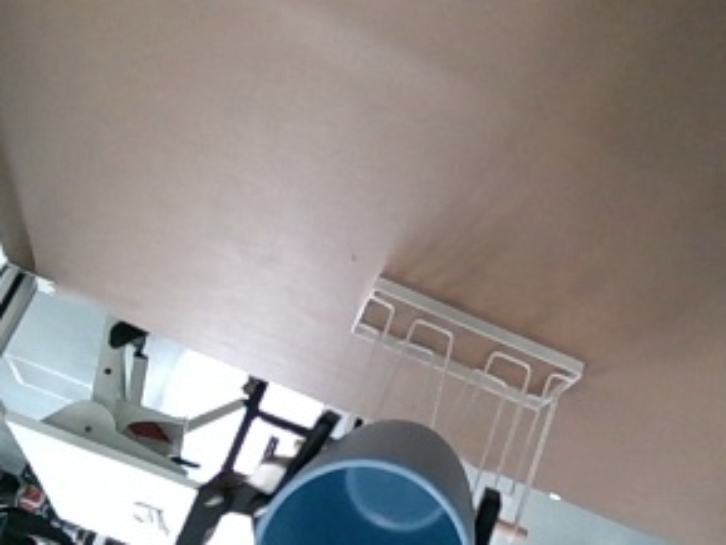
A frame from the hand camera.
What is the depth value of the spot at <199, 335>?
1.322 metres
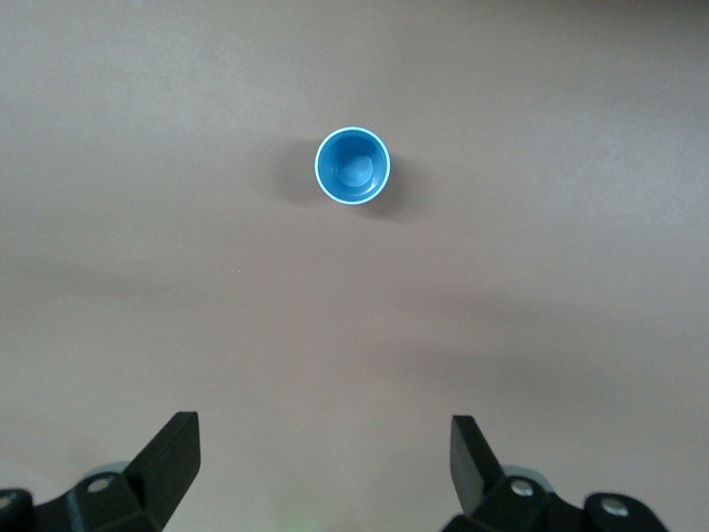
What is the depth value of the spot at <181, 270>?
0.577 metres
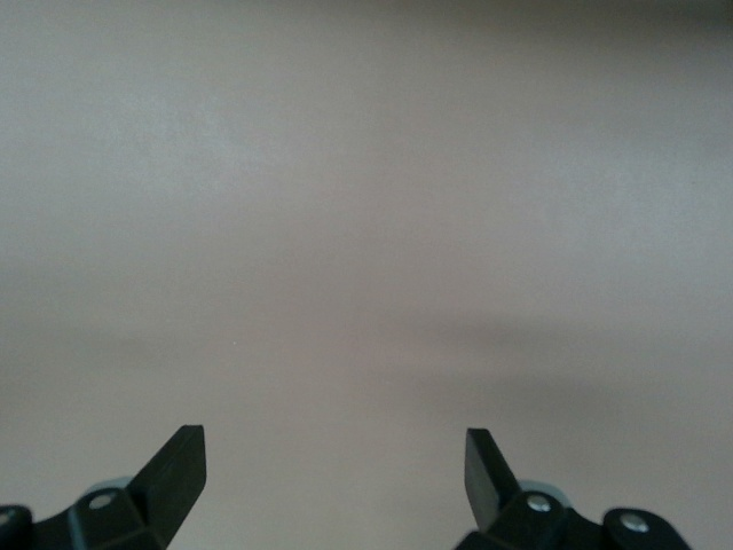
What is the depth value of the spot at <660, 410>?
0.556 metres
